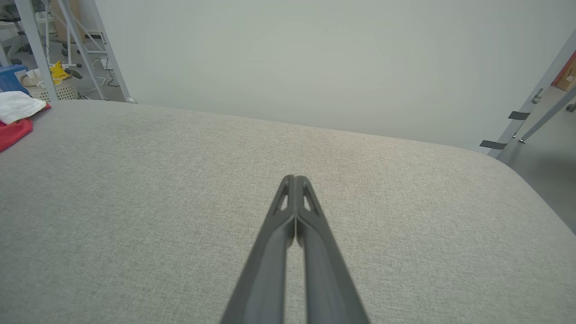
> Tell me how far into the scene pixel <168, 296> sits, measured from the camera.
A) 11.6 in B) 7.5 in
B
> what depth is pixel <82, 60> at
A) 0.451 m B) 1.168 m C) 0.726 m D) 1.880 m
D
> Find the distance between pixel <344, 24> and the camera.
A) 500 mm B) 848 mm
A
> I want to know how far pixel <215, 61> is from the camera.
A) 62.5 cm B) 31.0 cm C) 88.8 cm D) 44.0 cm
A
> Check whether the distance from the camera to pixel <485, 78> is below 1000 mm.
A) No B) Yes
B
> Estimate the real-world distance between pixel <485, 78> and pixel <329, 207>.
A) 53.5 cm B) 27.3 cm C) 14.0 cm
A
